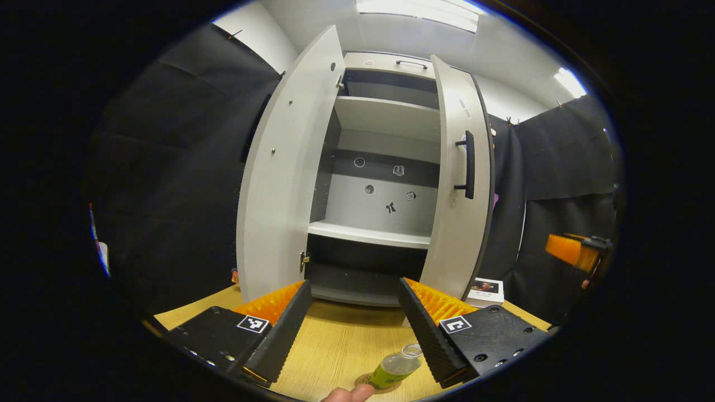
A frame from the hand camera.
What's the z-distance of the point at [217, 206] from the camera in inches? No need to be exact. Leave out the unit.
26
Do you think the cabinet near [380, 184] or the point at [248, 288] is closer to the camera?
point at [248, 288]
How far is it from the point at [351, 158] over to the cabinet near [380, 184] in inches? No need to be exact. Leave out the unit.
6
